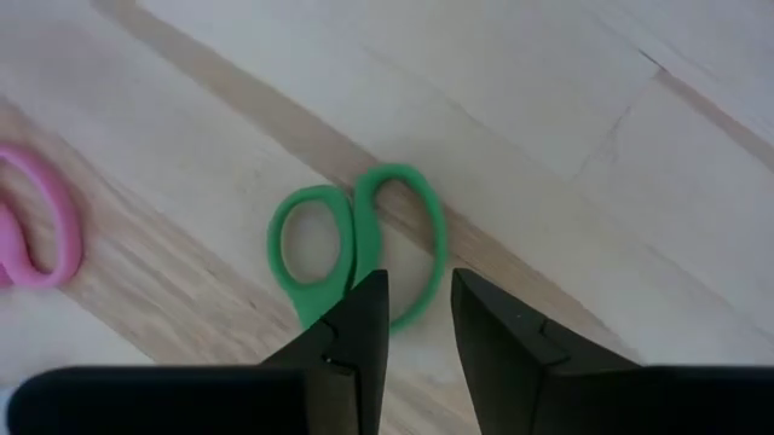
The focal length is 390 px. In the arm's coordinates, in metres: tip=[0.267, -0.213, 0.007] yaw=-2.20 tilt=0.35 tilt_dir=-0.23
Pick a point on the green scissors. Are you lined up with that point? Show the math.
Green scissors: at (316, 296)
Spot straight below the gripper: (428, 279)
Error right in the picture ≈ -0.035 m
Error up in the picture ≈ -0.006 m
Picture right, in the arm's axes = (cos(yaw), sin(yaw)) = (cos(-2.20), sin(-2.20)) = (-0.589, -0.808)
Picture up, in the arm's axes = (-sin(yaw), cos(yaw)) = (0.808, -0.589)
Move = error right · picture right + error up · picture up = -0.035 · (-0.589, -0.808) + (-0.006) · (0.808, -0.589) = (0.016, 0.032) m
New position = tip + move = (0.267, -0.213) + (0.016, 0.032) = (0.283, -0.181) m
Distance to move = √(0.016² + 0.032²) = 0.036 m
Lined up (within 0.02 m)? 0.036 ≥ 0.02, so no
